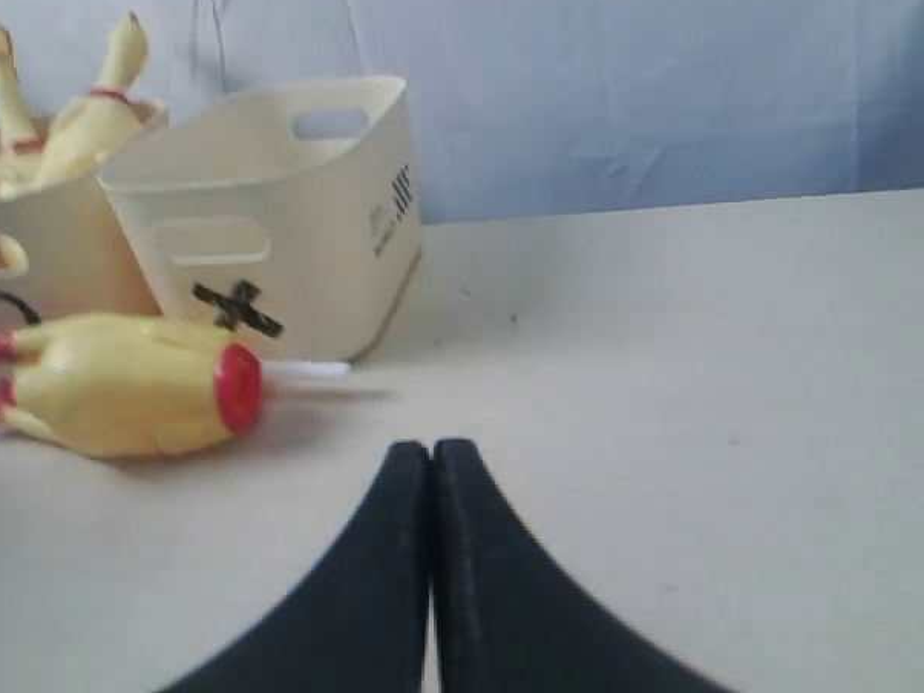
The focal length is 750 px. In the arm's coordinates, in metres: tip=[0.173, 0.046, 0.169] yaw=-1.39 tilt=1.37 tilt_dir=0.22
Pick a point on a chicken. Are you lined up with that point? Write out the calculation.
Chicken: at (101, 385)
Spot straight below the gripper: below the image
Gap right in the image ≈ -0.212 m
Gap up in the image ≈ 0.253 m
Image right, in the arm's axes = (cos(yaw), sin(yaw)) = (cos(-1.39), sin(-1.39)) = (0.180, -0.984)
Image up, in the arm's axes = (-sin(yaw), cos(yaw)) = (0.984, 0.180)
Move = gap right × image right + gap up × image up = -0.212 × (0.180, -0.984) + 0.253 × (0.984, 0.180) = (0.211, 0.254) m
Goal = tip + move = (0.173, 0.046) + (0.211, 0.254) = (0.384, 0.300) m
Distance to move = √(0.211² + 0.254²) = 0.330 m
Lined up (within 0.02 m)? 0.330 ≥ 0.02, so no
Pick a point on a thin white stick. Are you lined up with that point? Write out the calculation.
Thin white stick: at (275, 370)
Spot straight below the gripper: below the image
Gap right in the image ≈ -0.139 m
Gap up in the image ≈ 0.323 m
Image right, in the arm's axes = (cos(yaw), sin(yaw)) = (cos(-1.39), sin(-1.39)) = (0.180, -0.984)
Image up, in the arm's axes = (-sin(yaw), cos(yaw)) = (0.984, 0.180)
Move = gap right × image right + gap up × image up = -0.139 × (0.180, -0.984) + 0.323 × (0.984, 0.180) = (0.293, 0.195) m
Goal = tip + move = (0.173, 0.046) + (0.293, 0.195) = (0.466, 0.241) m
Distance to move = √(0.293² + 0.195²) = 0.352 m
Lined up (within 0.02 m)? 0.352 ≥ 0.02, so no
